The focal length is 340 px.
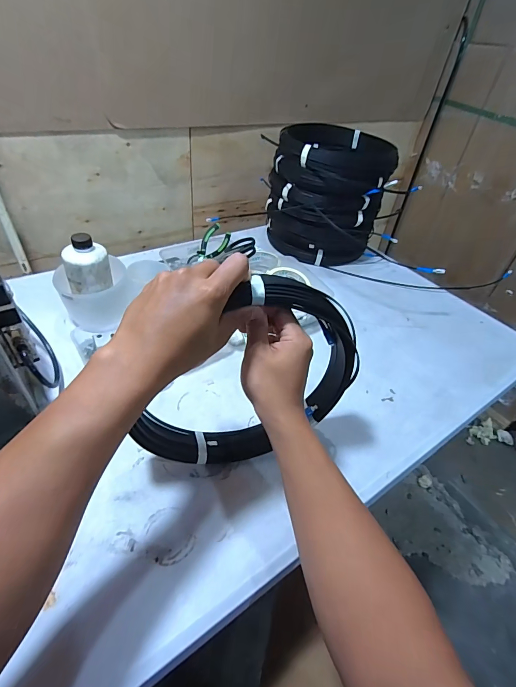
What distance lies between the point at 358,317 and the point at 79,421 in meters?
0.608

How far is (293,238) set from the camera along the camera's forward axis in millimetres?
869

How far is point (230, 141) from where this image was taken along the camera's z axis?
93.7cm

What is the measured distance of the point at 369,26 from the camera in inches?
34.44

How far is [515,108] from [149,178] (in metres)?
1.129

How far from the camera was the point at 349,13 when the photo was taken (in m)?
0.860

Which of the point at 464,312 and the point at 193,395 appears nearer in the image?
the point at 193,395

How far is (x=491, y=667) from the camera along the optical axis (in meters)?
0.868

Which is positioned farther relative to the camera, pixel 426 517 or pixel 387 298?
pixel 426 517

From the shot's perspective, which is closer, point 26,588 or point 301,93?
point 26,588

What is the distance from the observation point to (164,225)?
3.233 ft

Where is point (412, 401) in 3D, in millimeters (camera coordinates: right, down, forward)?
(266, 100, 587)

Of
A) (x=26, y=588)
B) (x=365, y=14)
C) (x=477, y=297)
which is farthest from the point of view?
(x=477, y=297)

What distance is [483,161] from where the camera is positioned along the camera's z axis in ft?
3.863

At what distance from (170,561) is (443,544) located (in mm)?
1066

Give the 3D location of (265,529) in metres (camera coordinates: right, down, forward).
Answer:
(0.009, 0.226, 0.417)

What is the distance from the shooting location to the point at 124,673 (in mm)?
315

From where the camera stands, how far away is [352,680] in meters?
0.267

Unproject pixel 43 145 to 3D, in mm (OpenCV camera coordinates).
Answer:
(-448, -413, 714)

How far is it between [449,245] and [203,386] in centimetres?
124.9

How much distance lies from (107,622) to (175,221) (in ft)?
3.013

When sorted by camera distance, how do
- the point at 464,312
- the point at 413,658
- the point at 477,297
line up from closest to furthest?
the point at 413,658
the point at 464,312
the point at 477,297

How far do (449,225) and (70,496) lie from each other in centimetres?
152.3
